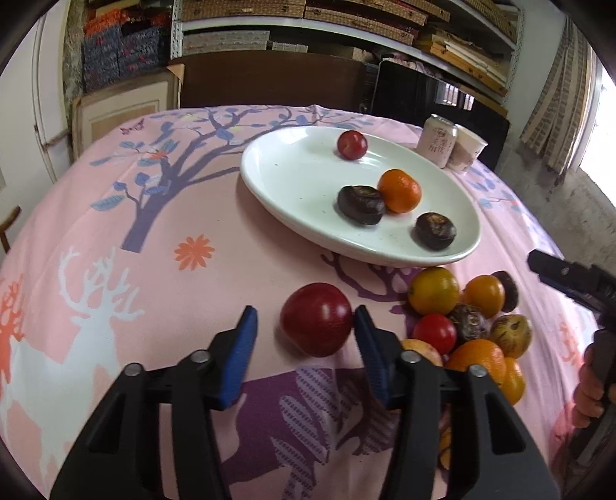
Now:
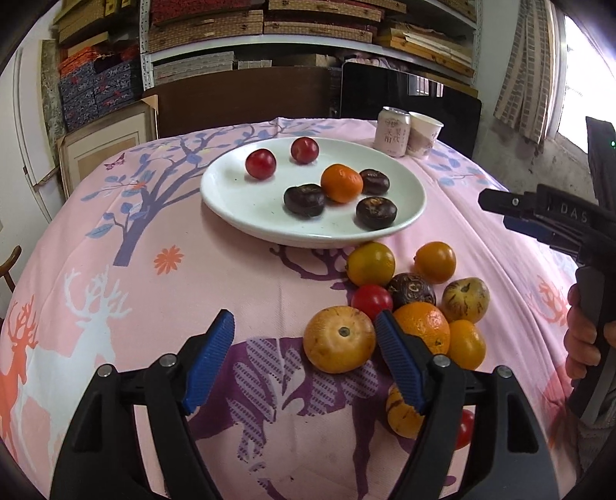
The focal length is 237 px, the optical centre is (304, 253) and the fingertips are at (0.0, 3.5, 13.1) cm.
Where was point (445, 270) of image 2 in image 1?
[495, 304]
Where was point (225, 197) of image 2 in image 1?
[269, 184]
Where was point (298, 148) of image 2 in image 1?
[346, 142]
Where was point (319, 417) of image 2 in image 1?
[373, 455]
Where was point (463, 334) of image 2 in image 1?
[509, 371]
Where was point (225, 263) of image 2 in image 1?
[267, 266]
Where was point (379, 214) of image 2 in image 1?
[440, 234]
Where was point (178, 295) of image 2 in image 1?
[208, 303]
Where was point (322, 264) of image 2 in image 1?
[380, 282]
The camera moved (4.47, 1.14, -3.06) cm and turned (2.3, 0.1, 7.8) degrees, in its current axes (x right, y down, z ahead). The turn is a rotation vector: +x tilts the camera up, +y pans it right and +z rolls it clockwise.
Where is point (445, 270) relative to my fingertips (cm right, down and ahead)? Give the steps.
In image 1: (495, 304)
Lens distortion: too large to triangulate
Estimated depth ≈ 17.4 cm
Right of the camera ≈ 11.9 cm
Down from the camera ≈ 1.4 cm
Offset = (right, down, depth) − fingertips = (11.9, 1.4, 17.4) − (0.0, 3.5, 13.1) = (11.9, -2.1, 4.3) cm
Between the fingers? no
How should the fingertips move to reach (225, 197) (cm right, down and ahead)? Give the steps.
In image 1: (269, 184)
Lens distortion: small
With the camera's turn undone = (269, 184) rotated by (-2.3, -0.1, -7.8) degrees = (261, 199)
Parallax in x = 261 − 225 = 36 px
Pixels from centre = 261 − 304 = -43 px
Depth = (focal length × move right − pixels from centre × move ahead) ÷ parallax = (237 × 4.47 − (-43) × (-3.06)) ÷ 36 = (1059.39 − 131.58) ÷ 36 = 927.81 ÷ 36 = 25.8 cm
Right of the camera ≈ -9.1 cm
Down from the camera ≈ -6.5 cm
Offset = (right, down, depth) − fingertips = (-9.1, -6.5, 25.8) − (0.0, 3.5, 13.1) = (-9.1, -10.0, 12.7) cm
Between the fingers? no
